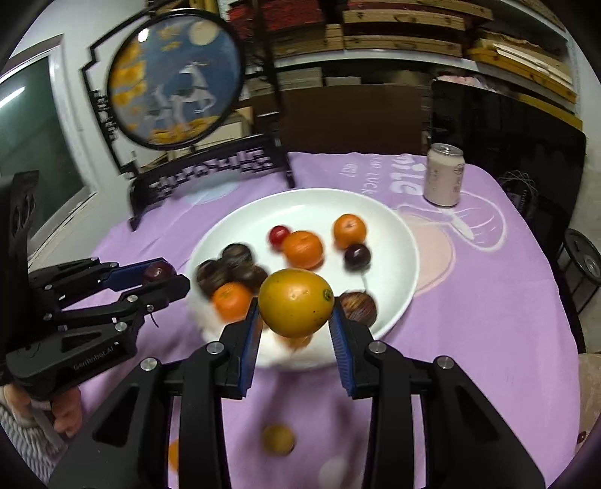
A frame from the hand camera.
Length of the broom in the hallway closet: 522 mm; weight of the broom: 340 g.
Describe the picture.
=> Black gripper jaws hold a yellow-orange fruit over a white plate of assorted fruit on a purple tablecloth, with a can and a round decorative piece behind it.
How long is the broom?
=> 522 mm
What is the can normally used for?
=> It is normally used to hold a drink.
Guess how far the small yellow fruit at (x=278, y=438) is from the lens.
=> 4.8 inches
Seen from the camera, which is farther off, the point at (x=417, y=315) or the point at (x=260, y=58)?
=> the point at (x=260, y=58)
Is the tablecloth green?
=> No, it's purple.
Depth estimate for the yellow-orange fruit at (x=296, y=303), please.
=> 3.8 inches
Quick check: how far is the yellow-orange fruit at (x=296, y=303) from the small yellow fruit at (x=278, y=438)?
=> 4.5 inches
